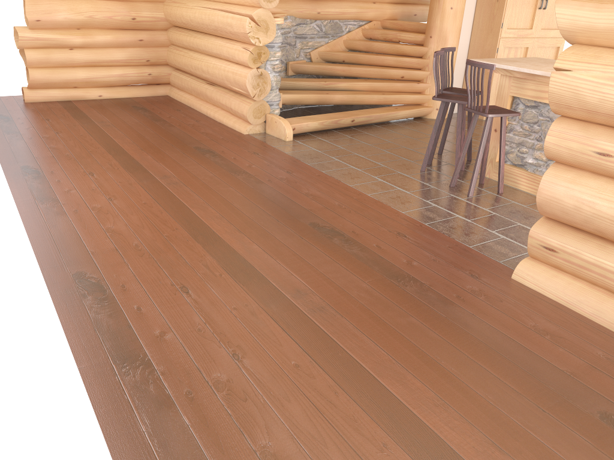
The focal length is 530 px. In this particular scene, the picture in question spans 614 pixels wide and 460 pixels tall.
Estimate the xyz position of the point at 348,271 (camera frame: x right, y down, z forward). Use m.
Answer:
(0.30, 0.30, 3.90)

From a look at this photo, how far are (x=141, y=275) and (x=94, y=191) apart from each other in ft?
5.89

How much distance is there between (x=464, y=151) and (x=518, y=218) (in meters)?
0.97

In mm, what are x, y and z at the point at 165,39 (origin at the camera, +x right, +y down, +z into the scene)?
(-2458, -3314, 9255)

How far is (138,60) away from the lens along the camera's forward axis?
9170 millimetres

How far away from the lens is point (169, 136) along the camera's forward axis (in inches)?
277

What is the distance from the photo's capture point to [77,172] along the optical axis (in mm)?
5583

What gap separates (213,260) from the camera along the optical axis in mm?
3937

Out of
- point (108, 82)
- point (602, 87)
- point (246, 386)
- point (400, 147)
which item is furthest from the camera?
point (108, 82)

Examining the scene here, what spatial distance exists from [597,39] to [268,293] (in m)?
2.63

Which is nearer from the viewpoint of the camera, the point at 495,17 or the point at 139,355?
the point at 139,355

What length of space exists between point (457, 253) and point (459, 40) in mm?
5522

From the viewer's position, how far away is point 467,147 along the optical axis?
18.2 feet

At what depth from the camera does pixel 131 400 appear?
259 cm

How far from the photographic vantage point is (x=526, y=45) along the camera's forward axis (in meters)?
8.89

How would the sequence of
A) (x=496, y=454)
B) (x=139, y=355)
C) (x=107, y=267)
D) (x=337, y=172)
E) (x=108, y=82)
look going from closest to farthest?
1. (x=496, y=454)
2. (x=139, y=355)
3. (x=107, y=267)
4. (x=337, y=172)
5. (x=108, y=82)

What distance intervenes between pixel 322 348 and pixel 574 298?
179 cm

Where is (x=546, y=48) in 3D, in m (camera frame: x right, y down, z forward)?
(4.18, -3.16, 9.27)

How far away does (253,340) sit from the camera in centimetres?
307

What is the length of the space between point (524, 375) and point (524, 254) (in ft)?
5.30

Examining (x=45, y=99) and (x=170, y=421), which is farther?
(x=45, y=99)

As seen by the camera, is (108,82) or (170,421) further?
(108,82)

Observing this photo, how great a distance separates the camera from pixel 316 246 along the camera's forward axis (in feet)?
13.9
